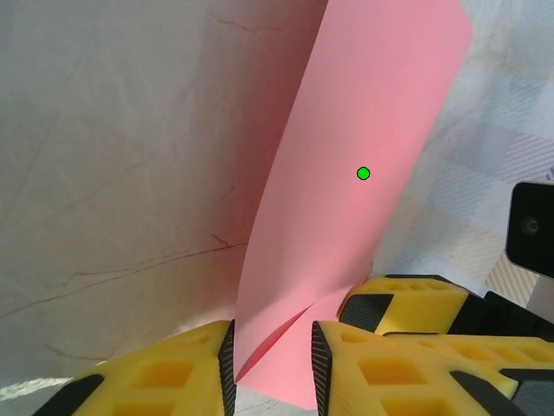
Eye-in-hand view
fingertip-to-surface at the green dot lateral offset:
1.2 inches right
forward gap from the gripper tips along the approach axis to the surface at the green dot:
1.7 inches
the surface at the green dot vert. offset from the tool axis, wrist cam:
1.2 inches up
